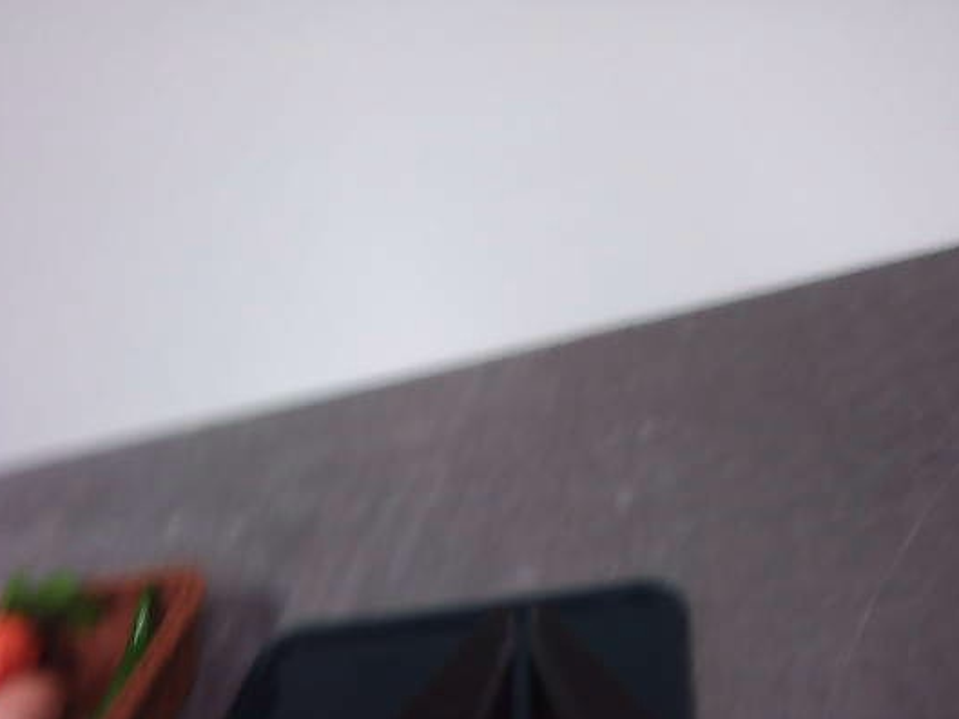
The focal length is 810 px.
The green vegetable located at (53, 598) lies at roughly 0.548 metres from the camera.
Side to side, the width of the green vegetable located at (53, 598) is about 0.032 metres.
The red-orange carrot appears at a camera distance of 0.520 metres.
